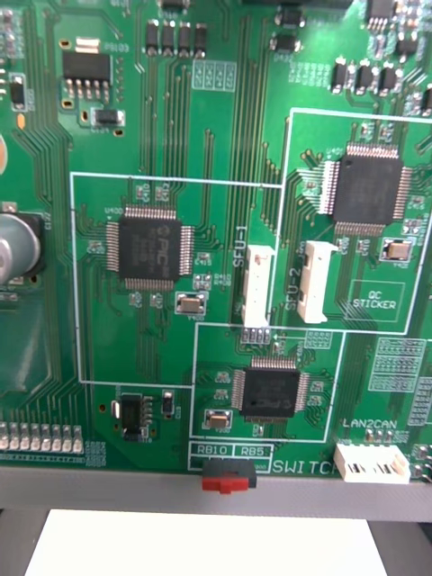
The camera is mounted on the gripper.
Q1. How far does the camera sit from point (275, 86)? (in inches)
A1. 2.0

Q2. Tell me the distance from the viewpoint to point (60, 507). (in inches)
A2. 2.8

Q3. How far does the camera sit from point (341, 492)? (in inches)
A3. 2.8

